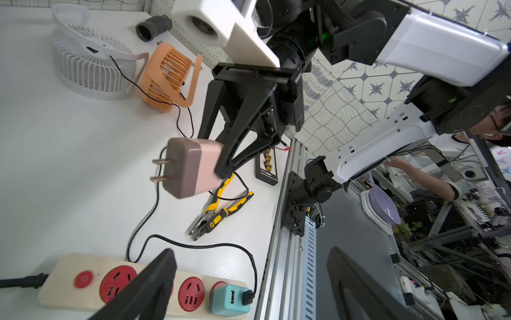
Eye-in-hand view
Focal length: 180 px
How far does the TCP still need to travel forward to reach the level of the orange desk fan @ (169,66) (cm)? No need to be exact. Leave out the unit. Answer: 34
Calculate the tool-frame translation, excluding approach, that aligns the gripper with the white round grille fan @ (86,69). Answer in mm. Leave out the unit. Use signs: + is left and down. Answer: 300, -73
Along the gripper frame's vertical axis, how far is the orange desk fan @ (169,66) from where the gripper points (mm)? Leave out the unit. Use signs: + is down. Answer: -76
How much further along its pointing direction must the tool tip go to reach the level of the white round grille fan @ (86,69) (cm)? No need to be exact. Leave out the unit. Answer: 29
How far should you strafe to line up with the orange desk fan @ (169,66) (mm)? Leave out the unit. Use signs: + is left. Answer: 168
